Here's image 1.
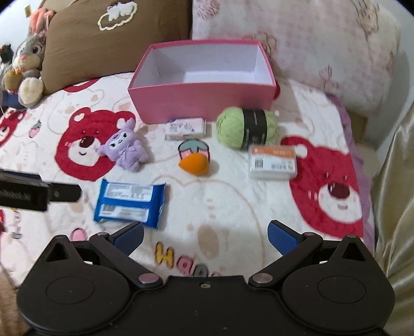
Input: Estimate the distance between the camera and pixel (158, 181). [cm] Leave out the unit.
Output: 34.3
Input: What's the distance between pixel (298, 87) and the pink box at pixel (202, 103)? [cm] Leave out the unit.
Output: 30.0
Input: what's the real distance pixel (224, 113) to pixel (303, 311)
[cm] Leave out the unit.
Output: 33.6
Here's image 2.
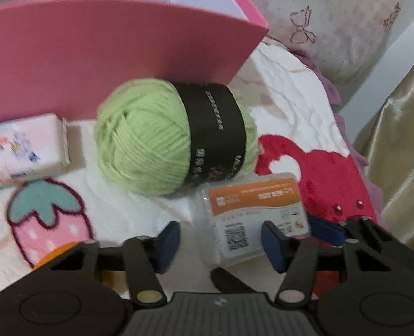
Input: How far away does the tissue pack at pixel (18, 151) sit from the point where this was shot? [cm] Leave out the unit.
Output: 13.1
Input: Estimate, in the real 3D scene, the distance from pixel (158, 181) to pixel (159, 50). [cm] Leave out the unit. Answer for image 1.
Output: 35.2
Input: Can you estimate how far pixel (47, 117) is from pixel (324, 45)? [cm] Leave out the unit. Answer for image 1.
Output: 85.7
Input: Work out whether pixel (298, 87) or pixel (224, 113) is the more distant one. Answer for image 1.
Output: pixel (298, 87)
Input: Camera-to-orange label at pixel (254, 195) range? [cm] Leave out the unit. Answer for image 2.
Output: 17.0
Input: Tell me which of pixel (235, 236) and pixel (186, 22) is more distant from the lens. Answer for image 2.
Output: pixel (235, 236)
